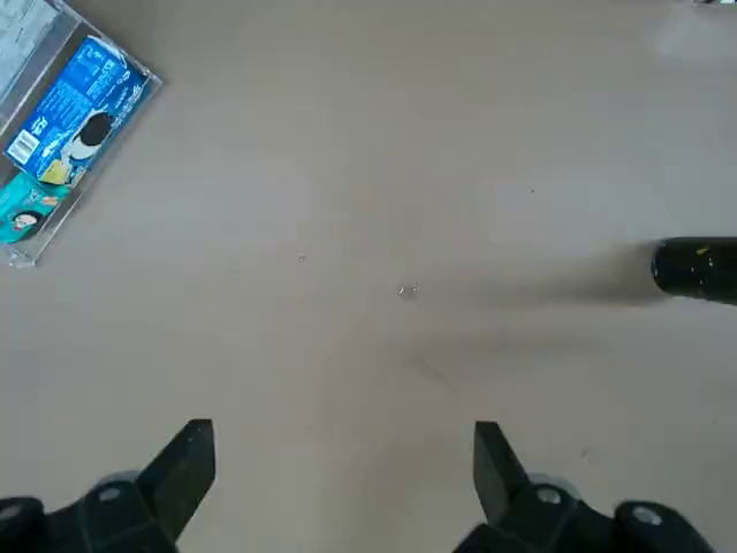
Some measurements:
So how far away from us is point (63, 264) in this picture?
60.8 cm
So how far away from us is point (92, 214) in this picture?
60.3 cm
So how far away from us is point (628, 230) in this picture?
64.1 cm
So how far away from us is point (591, 115) in this picture?
62.3 cm
So how far away from us is point (153, 357) in this picture?
62.5 cm
